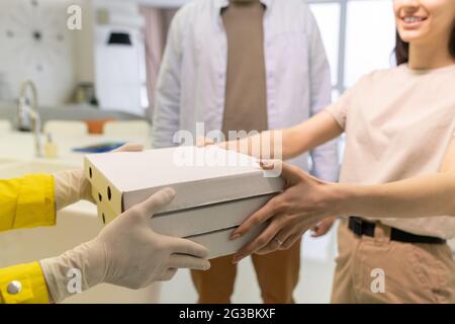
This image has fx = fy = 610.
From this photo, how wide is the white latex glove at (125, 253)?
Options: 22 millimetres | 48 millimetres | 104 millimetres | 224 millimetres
104 millimetres
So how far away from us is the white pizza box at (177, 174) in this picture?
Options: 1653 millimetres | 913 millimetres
913 millimetres
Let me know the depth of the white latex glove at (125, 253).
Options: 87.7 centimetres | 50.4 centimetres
87.7 centimetres
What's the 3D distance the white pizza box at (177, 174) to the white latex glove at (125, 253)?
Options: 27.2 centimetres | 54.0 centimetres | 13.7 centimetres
13.7 centimetres
